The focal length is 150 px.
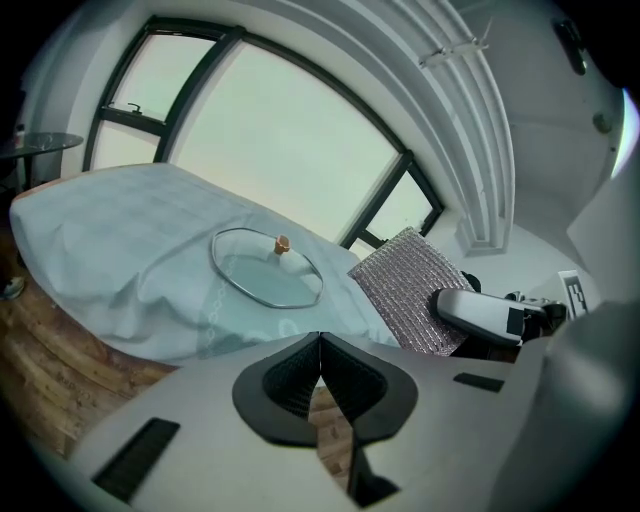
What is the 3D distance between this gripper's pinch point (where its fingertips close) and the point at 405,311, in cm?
6.4

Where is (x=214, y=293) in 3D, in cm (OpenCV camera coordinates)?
(-16.9, 5.8, 20.8)

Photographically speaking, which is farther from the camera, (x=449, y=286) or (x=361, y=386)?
(x=449, y=286)

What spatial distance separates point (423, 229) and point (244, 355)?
208.0 cm

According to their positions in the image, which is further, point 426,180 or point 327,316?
point 426,180

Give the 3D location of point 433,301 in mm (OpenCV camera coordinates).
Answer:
(93, 36, 104)

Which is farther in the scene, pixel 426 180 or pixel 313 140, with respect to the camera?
pixel 426 180

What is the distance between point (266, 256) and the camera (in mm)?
395

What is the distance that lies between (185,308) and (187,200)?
1.356ft

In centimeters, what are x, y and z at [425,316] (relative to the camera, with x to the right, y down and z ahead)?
(8.6, 4.9, 10.5)

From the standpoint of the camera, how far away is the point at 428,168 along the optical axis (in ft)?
3.703

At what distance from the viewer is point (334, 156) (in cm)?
106.2

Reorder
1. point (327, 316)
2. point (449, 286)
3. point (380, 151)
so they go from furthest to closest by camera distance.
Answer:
point (380, 151), point (327, 316), point (449, 286)

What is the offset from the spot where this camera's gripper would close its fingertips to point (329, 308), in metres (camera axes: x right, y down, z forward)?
(0.014, 0.072, 0.248)

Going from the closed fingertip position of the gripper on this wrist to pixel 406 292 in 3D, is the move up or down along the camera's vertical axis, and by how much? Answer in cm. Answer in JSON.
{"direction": "up", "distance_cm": 2.3}

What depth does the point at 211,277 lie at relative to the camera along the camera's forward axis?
228 millimetres

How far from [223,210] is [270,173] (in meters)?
0.707

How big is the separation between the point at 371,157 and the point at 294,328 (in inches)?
55.87

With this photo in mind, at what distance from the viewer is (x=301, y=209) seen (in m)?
1.215

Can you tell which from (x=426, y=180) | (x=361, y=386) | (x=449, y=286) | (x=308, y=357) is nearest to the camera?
(x=361, y=386)

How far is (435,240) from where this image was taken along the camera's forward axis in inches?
60.90

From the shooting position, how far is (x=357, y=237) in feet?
4.586

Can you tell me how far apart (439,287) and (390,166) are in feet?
4.902

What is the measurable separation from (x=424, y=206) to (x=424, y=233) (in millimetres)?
342

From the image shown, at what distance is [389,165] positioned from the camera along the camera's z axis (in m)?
1.199

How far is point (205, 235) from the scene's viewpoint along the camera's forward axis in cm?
30.6

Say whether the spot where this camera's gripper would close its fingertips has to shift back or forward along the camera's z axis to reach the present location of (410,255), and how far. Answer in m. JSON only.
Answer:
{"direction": "forward", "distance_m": 0.025}
